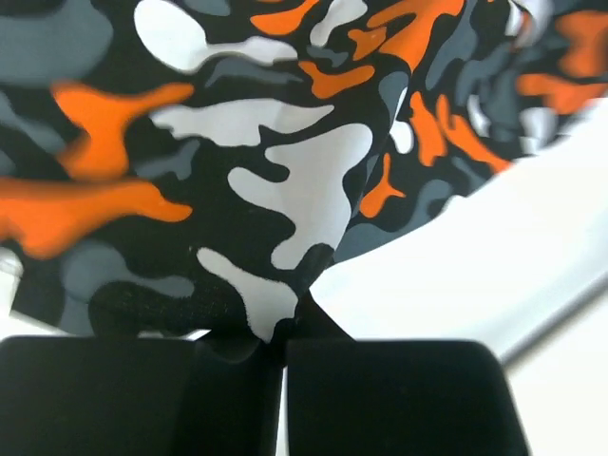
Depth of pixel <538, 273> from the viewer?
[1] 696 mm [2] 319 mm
[2]

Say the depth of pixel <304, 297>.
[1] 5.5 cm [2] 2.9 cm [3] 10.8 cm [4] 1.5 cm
[3]

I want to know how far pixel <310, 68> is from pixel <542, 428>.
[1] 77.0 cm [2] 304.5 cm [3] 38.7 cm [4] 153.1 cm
[3]

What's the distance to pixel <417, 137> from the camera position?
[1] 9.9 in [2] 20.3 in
[1]

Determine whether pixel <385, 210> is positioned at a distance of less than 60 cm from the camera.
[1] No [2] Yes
[2]

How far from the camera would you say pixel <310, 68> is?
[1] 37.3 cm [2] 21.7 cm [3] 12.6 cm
[2]

